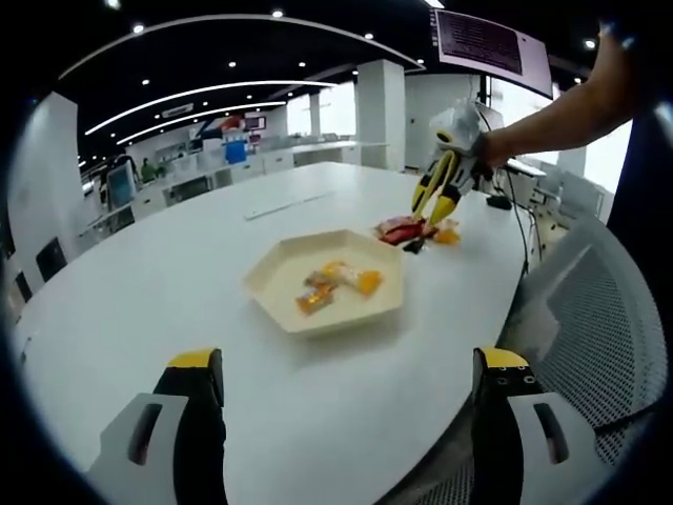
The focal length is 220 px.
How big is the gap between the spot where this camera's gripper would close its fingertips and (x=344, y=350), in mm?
101

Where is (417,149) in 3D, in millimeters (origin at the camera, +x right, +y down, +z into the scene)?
(1660, -2446, 4526)

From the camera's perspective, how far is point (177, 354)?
0.192 meters

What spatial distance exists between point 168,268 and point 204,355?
0.398 metres

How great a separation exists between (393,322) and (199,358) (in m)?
0.207

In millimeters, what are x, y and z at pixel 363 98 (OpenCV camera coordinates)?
(365, -3295, 3798)

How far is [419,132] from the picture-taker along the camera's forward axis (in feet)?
14.187

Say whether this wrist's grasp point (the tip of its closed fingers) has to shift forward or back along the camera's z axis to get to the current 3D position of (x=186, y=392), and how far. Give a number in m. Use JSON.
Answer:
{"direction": "back", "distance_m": 0.067}

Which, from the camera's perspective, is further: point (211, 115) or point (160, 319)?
point (211, 115)

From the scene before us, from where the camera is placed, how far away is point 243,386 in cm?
17.3

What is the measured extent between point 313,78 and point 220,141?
13.658 feet

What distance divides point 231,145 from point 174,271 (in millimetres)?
2368

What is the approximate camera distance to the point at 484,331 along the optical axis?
216 mm

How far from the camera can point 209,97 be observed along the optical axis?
402.8 centimetres

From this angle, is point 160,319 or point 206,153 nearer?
point 160,319

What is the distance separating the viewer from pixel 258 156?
2267 mm

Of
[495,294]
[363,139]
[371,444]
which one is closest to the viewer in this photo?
[371,444]

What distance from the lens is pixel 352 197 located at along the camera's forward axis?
0.655 meters

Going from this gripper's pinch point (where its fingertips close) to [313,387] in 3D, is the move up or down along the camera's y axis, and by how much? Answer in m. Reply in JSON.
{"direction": "down", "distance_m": 0.070}

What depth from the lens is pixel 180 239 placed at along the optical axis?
472 millimetres

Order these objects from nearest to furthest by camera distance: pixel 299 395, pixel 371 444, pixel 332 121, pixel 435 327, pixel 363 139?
1. pixel 371 444
2. pixel 299 395
3. pixel 435 327
4. pixel 363 139
5. pixel 332 121

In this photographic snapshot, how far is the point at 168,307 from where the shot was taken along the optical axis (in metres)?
0.259

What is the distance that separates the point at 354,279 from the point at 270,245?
0.209 metres

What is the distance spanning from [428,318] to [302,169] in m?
1.112

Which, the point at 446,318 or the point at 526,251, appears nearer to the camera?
the point at 446,318

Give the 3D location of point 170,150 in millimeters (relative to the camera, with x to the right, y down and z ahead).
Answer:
(-5227, -3145, 4547)

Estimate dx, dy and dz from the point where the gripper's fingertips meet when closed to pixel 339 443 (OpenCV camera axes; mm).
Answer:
(-3, 98, 6)
